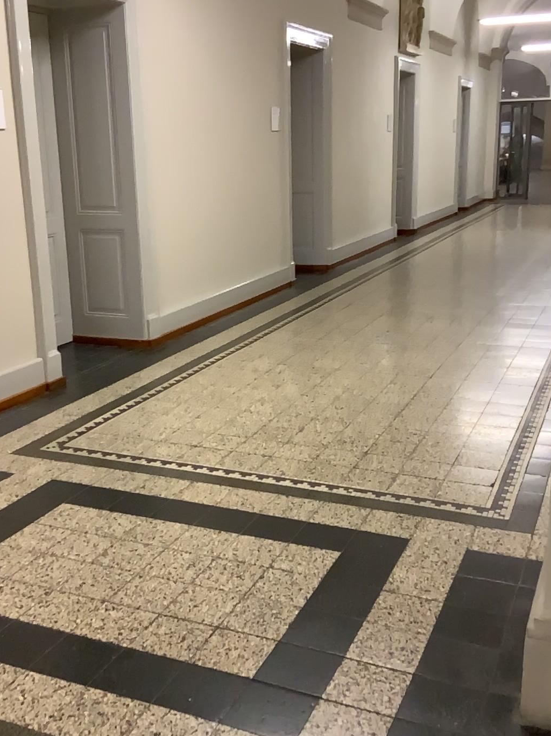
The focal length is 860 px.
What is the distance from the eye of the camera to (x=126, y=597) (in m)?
2.79

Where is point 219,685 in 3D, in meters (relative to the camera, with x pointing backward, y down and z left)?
(-2.33, 0.86, 0.15)

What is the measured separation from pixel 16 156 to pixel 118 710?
3476mm

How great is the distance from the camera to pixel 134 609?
2713mm

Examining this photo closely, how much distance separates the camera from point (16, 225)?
16.0 feet

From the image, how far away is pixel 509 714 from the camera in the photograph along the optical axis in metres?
2.20

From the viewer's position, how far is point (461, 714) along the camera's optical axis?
221 cm

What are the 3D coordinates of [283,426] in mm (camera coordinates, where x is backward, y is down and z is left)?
(-4404, 303, -40)

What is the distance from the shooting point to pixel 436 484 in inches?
144

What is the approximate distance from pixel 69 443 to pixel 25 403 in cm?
83

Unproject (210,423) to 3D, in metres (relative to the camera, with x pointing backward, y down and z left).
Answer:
(-4.49, 0.29, 0.34)

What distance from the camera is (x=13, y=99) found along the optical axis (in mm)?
4711

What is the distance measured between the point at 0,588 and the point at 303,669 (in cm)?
108

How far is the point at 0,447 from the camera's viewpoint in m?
4.17

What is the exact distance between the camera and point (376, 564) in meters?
2.99
